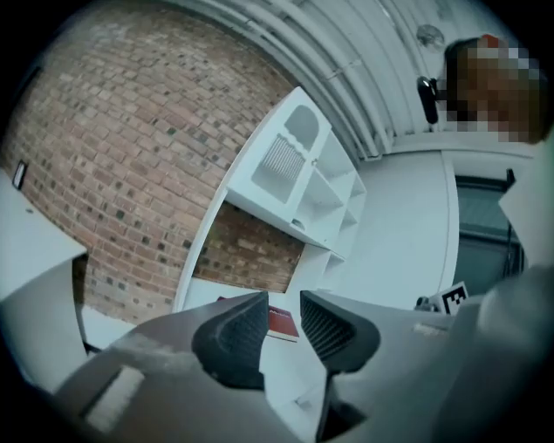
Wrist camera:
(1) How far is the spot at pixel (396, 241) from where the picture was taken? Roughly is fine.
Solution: 35in
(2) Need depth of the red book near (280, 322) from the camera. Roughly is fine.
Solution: 22in
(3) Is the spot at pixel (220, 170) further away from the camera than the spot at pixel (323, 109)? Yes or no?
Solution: no
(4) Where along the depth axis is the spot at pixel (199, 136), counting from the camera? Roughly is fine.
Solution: 22in
